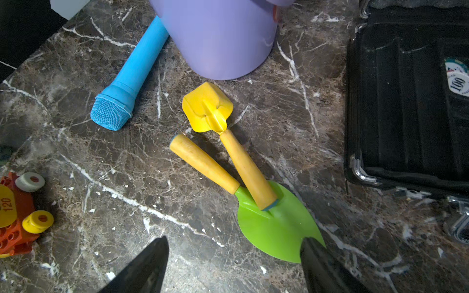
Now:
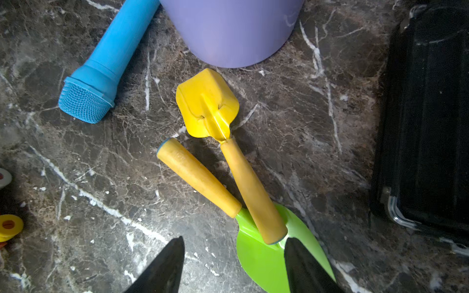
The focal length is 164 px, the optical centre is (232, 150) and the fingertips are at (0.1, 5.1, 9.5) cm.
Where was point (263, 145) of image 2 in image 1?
[254, 136]
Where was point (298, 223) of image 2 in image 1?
[289, 195]
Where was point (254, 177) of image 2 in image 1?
[248, 158]
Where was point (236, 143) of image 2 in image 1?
[232, 134]
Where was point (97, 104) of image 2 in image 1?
[120, 113]
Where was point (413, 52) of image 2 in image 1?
[364, 56]
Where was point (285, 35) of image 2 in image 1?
[266, 53]
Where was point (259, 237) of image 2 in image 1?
[257, 209]
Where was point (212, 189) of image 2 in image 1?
[215, 170]
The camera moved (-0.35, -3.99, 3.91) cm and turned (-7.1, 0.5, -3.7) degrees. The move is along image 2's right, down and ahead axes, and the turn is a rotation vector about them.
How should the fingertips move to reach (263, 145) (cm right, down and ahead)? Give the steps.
In image 1: (254, 136)
Lens distortion: small
With the camera's turn undone = (254, 136) rotated by (7.1, -0.5, 3.7) degrees = (254, 117)
Shift in y = 117 - 145 = -28 px
Pixels from centre = 117 - 150 = -33 px
Depth = (focal length * move down - pixels from centre * move ahead) / shift = (164 * (-3.99) - (-33) * 3.91) / (-28) = (-654.36 - (-129.03)) / (-28) = -525.33 / (-28) = 18.8 cm
Right of the camera = (x - centre x) * depth / focal length = (263 - 232) * 18.8 / 164 = 3.6 cm
Down from the camera = (y - centre y) * depth / focal length = (145 - 150) * 18.8 / 164 = -0.6 cm
From the fingertips = (right, down, depth) - fingertips = (3.6, -0.6, 18.8) - (0.1, 5.1, 9.5) = (3.5, -5.7, 9.3) cm
Would closing now pinch that exact spot? no
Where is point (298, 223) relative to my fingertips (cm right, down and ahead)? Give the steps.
In image 1: (289, 195)
Lens distortion: small
With the camera's turn undone = (289, 195) rotated by (7.1, -0.5, 3.7) degrees = (284, 177)
Shift in y = 177 - 223 = -46 px
Pixels from centre = 177 - 150 = 27 px
Depth = (focal length * move down - pixels from centre * move ahead) / shift = (164 * (-3.99) - 27 * 3.91) / (-46) = (-654.36 - 105.57) / (-46) = -759.93 / (-46) = 16.5 cm
Right of the camera: about 6.6 cm
Down from the camera: about 6.8 cm
From the fingertips = (right, down, depth) - fingertips = (6.6, 6.8, 16.5) - (0.1, 5.1, 9.5) = (6.5, 1.7, 7.0) cm
Would closing now pinch that exact spot? no
